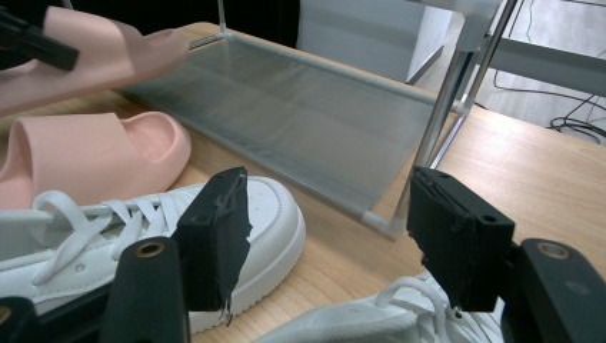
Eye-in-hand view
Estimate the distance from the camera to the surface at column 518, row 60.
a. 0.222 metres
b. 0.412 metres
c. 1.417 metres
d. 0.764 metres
c
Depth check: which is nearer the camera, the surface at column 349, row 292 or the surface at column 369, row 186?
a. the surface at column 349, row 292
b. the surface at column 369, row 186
a
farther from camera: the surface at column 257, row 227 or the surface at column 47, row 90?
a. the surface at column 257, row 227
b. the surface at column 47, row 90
b
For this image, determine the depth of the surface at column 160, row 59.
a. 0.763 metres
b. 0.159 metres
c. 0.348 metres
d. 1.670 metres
c
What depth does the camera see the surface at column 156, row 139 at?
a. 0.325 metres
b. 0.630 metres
a
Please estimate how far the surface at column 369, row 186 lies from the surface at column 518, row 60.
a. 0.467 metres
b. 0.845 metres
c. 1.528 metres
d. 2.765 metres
c
